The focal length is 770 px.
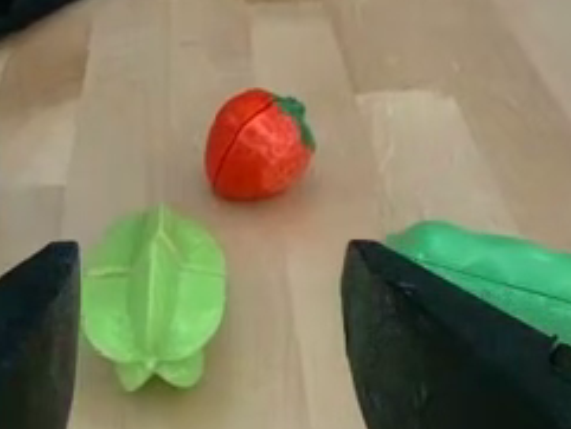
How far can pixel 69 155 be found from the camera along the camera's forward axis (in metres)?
0.355

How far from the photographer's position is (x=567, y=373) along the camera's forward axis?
74mm

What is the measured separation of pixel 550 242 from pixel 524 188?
0.032 meters

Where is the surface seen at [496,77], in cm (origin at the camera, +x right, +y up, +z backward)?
(10.4, 7.1, -40.9)

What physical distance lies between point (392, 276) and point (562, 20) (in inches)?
15.72

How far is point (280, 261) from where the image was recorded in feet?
1.023

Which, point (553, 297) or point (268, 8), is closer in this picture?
point (553, 297)

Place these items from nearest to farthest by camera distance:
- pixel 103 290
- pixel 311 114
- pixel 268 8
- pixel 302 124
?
pixel 103 290 < pixel 302 124 < pixel 311 114 < pixel 268 8

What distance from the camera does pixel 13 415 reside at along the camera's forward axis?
6.8cm

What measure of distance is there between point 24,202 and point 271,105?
4.64 inches

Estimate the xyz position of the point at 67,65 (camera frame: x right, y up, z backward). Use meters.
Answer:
(-0.122, 0.083, -0.412)

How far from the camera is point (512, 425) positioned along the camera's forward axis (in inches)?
2.81

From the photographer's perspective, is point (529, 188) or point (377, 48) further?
point (377, 48)

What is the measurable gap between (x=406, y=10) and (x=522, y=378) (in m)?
0.413

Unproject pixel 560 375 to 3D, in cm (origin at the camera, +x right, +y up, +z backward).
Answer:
(2.3, -1.4, -7.3)

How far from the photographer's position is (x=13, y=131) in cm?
36.8

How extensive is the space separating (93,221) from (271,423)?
11.9 centimetres

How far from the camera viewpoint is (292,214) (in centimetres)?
33.1

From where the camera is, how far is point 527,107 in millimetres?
391

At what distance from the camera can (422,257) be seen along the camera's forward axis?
11.32 inches

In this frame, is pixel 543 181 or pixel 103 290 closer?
pixel 103 290

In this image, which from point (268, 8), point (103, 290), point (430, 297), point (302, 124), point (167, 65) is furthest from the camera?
point (268, 8)

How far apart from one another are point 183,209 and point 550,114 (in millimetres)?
183
